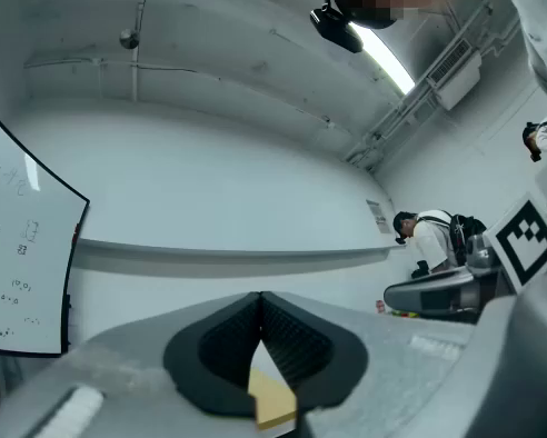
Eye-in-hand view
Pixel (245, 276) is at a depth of 1.190 m.
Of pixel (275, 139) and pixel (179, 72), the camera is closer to pixel (179, 72).
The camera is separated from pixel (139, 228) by 0.831 m.
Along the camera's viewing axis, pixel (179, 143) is 1.271 m out.
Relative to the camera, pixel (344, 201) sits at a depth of 2.024 m.
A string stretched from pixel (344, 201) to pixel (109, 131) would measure 2.609 m.
